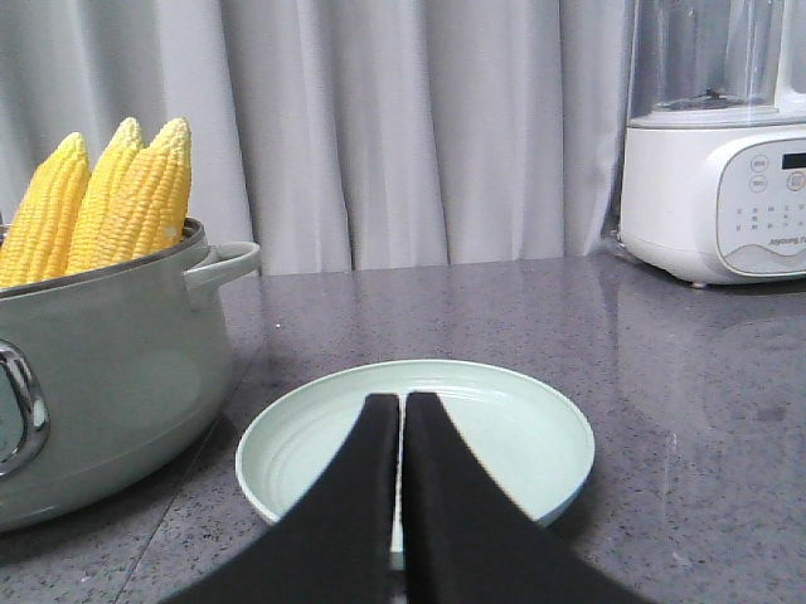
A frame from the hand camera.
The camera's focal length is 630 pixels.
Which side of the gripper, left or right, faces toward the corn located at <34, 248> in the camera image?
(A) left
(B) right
(A) left
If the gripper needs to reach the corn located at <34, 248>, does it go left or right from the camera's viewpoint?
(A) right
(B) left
(B) left
